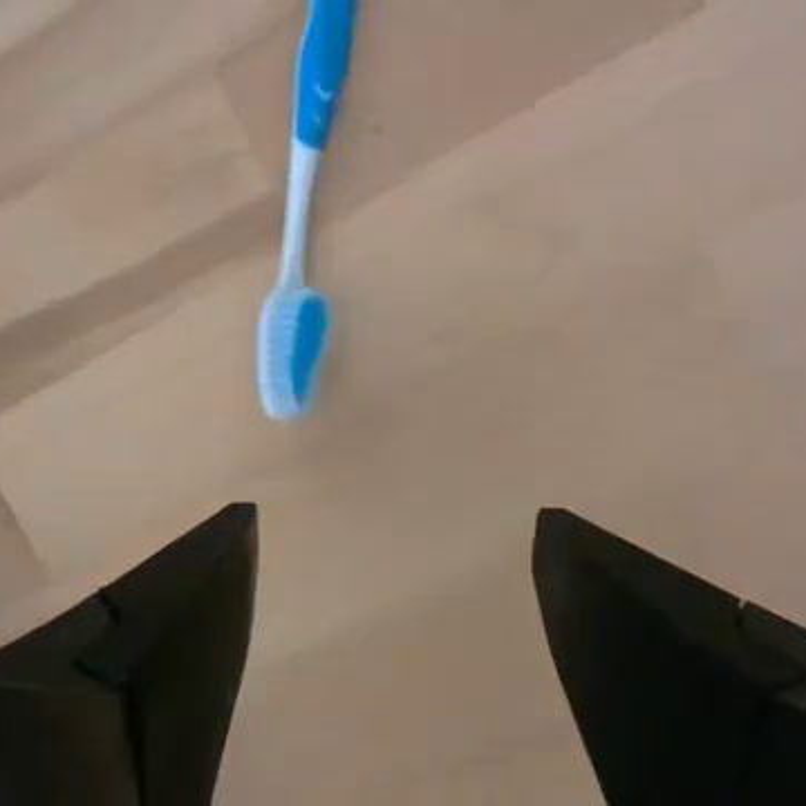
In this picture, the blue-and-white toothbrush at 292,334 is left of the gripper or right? Left.
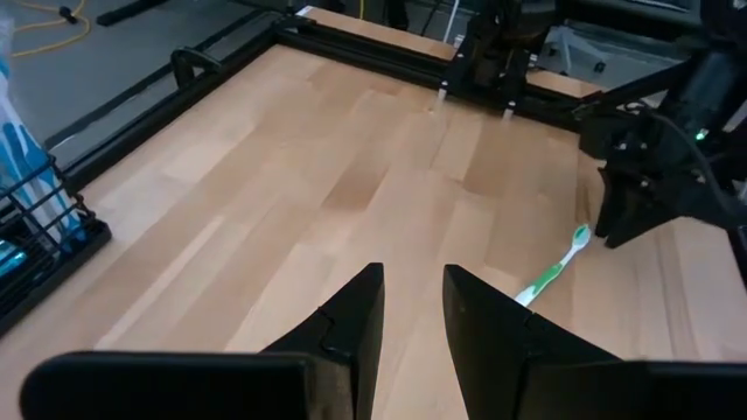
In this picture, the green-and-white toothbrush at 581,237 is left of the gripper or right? Right.
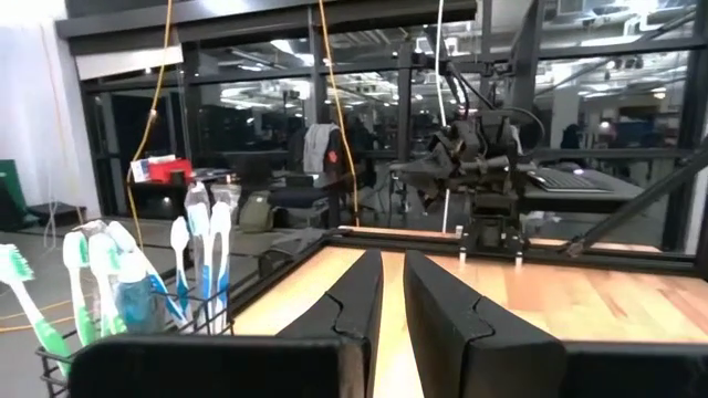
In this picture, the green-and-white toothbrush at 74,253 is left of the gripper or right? Left.
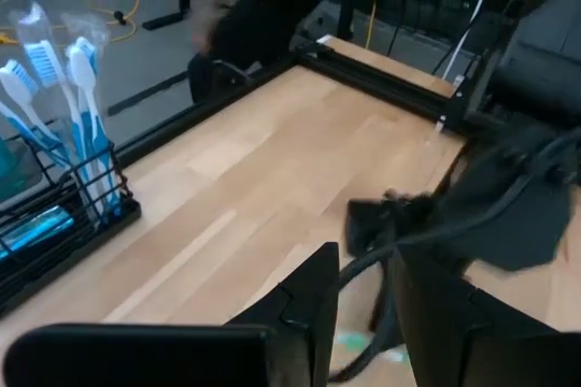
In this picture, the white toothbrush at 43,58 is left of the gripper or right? Left.
